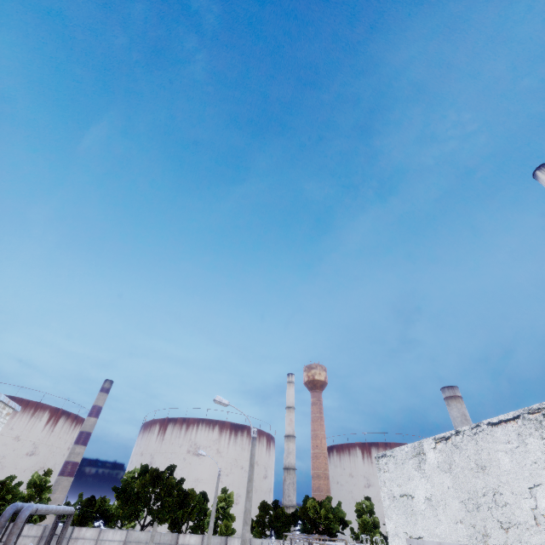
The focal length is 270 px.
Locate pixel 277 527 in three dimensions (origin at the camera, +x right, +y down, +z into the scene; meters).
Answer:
(0.63, 34.40, 36.75)

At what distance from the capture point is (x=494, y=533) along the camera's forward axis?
7.39 m

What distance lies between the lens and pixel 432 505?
370 inches

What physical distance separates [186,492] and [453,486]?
40.2 meters

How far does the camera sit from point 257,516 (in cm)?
3694

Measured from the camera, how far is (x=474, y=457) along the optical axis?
8320 millimetres

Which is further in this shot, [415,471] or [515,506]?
[415,471]

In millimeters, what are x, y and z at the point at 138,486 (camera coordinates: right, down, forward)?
(-16704, 26673, 33938)

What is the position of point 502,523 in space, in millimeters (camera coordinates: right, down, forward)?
(6125, 6669, 7246)

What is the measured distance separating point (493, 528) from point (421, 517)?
2983 millimetres

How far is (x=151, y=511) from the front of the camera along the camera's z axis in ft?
110

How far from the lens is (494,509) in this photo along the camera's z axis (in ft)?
24.6

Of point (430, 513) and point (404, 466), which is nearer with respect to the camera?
point (430, 513)

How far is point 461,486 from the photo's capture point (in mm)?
8547

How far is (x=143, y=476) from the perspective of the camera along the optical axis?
118 ft

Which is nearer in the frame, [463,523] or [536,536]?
[536,536]

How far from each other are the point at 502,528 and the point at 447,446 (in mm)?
2242

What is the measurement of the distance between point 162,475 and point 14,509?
1928 centimetres

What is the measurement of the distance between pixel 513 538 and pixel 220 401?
11.8 metres

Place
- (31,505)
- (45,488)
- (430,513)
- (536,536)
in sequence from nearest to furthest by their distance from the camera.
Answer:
1. (536,536)
2. (430,513)
3. (31,505)
4. (45,488)

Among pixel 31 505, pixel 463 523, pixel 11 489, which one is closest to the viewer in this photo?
pixel 463 523

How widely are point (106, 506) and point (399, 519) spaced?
4426 centimetres

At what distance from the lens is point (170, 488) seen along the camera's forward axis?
35.0 metres
